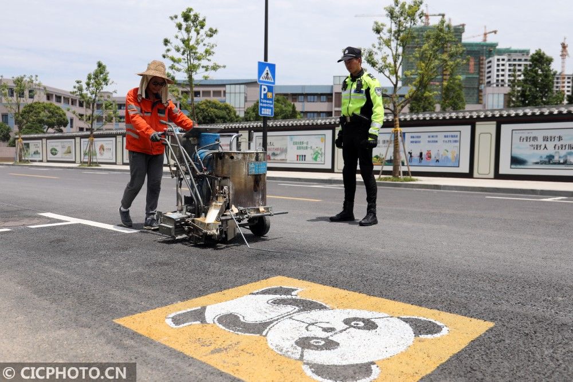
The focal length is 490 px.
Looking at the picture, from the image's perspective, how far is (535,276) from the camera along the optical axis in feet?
12.0

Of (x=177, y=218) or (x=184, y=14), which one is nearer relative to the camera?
(x=177, y=218)

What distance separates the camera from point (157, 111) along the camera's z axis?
5.54m

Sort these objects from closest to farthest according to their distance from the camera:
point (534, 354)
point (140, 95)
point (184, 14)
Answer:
point (534, 354) → point (140, 95) → point (184, 14)

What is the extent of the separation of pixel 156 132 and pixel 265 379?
3.55 metres

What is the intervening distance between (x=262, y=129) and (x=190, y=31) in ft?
21.3

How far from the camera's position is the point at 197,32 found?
2597cm

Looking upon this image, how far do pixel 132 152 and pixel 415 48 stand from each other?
16897 mm

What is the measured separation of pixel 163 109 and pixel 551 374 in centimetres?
467

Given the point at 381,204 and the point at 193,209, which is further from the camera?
the point at 381,204

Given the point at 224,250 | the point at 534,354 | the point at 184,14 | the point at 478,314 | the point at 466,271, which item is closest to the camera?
the point at 534,354

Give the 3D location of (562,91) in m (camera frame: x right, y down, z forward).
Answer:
(28.22, -10.12, 49.81)

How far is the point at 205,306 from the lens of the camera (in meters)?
2.89

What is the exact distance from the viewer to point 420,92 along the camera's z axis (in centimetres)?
2023

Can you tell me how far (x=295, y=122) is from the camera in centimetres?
2564

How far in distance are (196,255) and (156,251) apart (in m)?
0.43

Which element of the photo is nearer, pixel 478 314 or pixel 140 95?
pixel 478 314

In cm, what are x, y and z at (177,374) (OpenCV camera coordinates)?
(-46, 77, 206)

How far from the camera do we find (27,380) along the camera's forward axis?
2.03 meters

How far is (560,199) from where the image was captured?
11.0m

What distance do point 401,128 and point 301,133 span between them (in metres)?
5.65

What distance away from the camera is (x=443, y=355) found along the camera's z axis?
2211 millimetres

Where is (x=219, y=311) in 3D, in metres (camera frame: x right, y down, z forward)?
(-0.38, 0.69, 2.80)
